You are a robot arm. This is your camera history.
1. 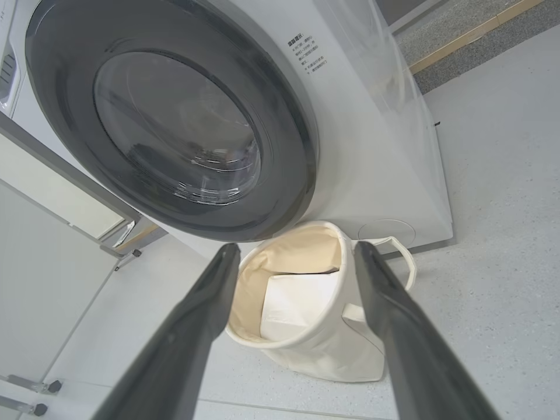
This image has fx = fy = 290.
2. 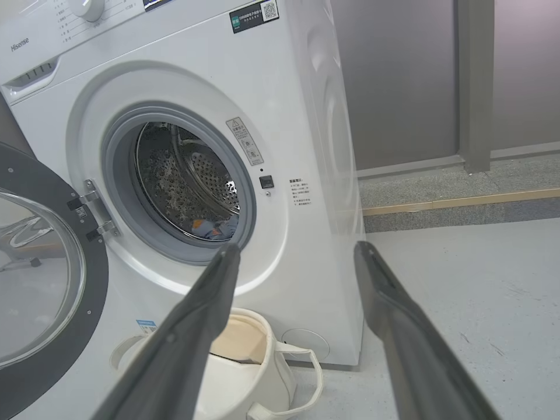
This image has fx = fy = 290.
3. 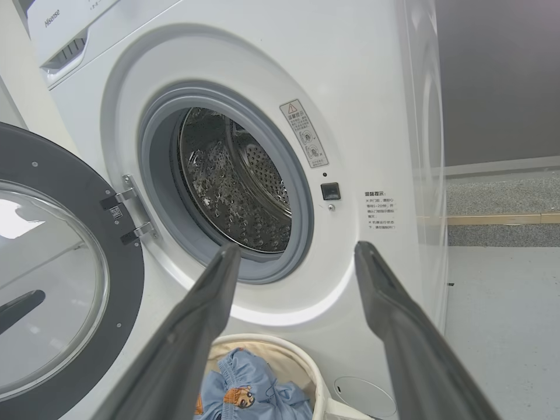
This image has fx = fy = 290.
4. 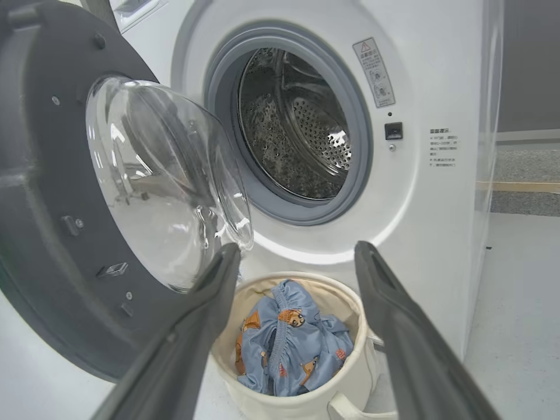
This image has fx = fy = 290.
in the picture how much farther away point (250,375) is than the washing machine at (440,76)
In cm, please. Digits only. 11.8
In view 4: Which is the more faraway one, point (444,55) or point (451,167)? point (451,167)
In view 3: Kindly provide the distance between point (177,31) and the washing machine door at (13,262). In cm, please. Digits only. 41.9
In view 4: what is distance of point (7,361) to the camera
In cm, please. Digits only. 91.2
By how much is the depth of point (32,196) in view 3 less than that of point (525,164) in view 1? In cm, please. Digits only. 10.2
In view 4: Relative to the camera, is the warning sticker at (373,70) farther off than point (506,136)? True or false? false
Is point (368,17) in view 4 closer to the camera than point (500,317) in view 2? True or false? true
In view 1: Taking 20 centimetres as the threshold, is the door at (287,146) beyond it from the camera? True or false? true
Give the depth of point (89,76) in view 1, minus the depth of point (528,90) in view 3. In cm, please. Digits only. -40.6
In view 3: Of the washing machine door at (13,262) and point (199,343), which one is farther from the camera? washing machine door at (13,262)
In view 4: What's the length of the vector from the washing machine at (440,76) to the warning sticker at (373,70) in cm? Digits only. 8.3
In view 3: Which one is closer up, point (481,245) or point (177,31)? point (177,31)
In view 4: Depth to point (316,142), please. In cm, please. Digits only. 84.5
